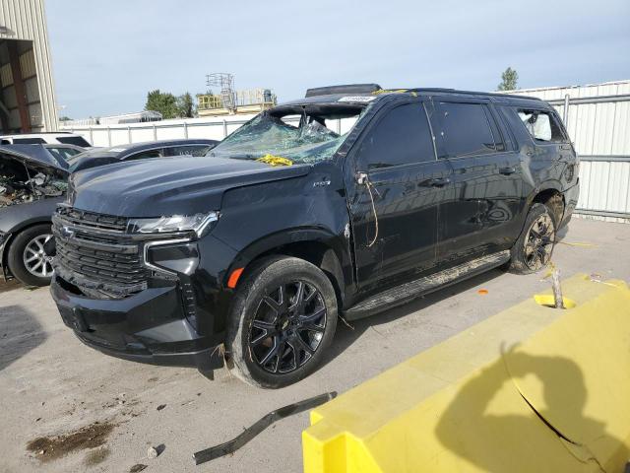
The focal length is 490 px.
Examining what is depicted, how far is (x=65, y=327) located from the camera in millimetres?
4637

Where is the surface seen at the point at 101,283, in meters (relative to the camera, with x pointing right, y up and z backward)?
(-1.34, -0.29, -3.09)

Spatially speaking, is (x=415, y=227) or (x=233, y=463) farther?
(x=415, y=227)

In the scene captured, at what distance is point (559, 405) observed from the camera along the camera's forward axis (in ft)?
7.77

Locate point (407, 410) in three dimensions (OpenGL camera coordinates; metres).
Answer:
(0.36, -0.67, -1.91)

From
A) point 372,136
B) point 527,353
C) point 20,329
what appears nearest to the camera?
point 527,353

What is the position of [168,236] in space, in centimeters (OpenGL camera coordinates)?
(-84, 0, -283)

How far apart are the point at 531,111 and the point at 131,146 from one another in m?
6.36

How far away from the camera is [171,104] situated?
63250 millimetres

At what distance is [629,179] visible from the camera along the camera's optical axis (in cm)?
914

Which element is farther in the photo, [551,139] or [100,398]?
[551,139]

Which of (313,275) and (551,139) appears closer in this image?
(313,275)

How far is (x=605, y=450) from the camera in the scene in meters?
2.41

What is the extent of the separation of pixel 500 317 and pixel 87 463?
7.90ft

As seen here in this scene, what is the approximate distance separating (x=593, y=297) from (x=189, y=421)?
100 inches

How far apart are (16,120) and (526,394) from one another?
1368 inches

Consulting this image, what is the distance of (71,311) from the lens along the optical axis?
313 cm

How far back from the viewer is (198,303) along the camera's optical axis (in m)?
2.84

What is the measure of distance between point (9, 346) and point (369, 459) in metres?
3.84

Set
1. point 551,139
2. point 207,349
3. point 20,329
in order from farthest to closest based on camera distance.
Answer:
point 551,139 > point 20,329 > point 207,349

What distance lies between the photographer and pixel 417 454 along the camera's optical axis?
6.16 feet

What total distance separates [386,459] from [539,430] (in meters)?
0.91

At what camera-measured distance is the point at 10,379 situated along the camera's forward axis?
144 inches
